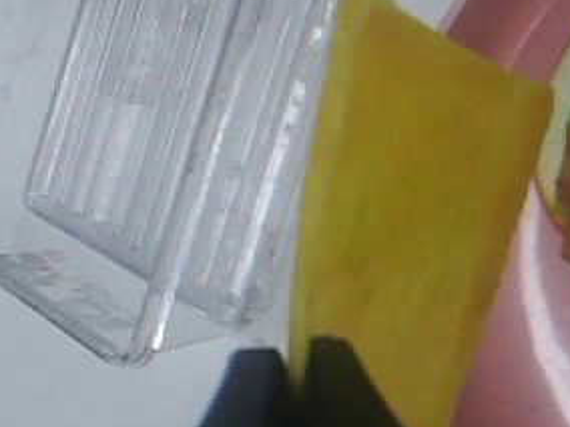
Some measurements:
* **distance from camera to the spot at 241,395:** 0.10 metres
* **farther from lens, the spot at 512,305 or the spot at 259,181:** The spot at 259,181
* **less depth (the spot at 281,265 vs the spot at 73,399):** The spot at 281,265
* **depth at the spot at 23,257:** 0.33 metres
* **direct distance the spot at 23,257–the spot at 83,207:** 0.03 metres
* **the spot at 83,207 depth (from camera):** 0.36 metres
